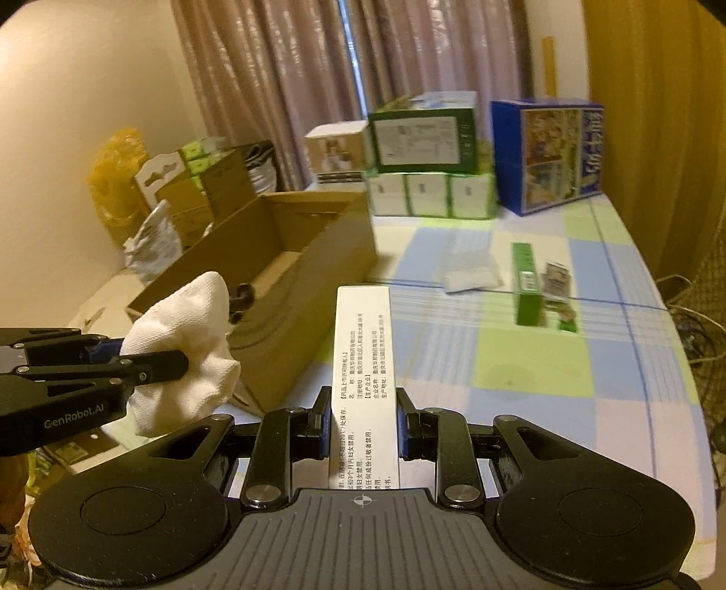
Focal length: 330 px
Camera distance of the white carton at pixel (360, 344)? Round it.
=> 14 cm
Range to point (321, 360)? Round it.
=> 44 cm
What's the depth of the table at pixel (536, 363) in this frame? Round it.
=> 37 cm
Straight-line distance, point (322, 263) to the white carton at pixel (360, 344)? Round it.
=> 30 cm
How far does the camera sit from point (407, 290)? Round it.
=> 52 cm
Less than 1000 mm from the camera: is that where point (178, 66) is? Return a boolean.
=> false
